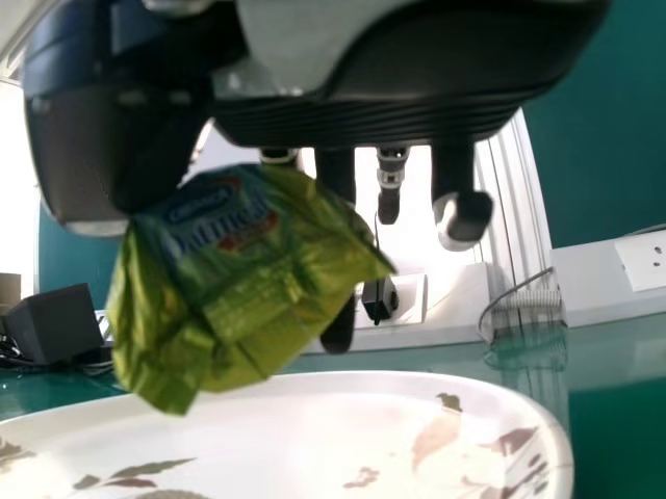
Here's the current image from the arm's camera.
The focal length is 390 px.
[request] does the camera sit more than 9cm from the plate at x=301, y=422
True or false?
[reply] True
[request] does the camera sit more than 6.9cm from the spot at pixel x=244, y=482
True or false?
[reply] True
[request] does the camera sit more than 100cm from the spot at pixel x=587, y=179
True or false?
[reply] False
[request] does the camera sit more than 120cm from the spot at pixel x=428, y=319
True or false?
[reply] False
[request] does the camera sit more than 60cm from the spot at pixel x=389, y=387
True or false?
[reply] False
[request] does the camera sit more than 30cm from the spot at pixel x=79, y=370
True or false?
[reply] True
